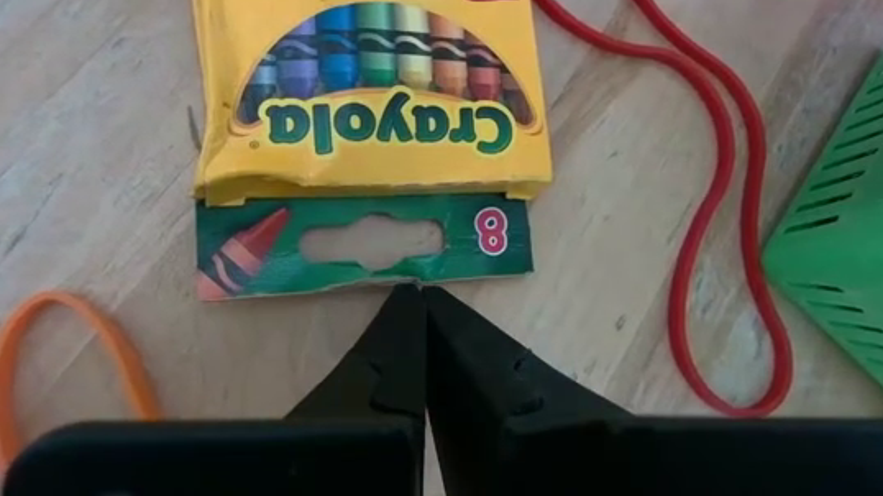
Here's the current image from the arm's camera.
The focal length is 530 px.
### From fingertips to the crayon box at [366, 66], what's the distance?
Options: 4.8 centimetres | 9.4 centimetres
4.8 centimetres

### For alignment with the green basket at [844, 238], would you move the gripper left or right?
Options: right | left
right

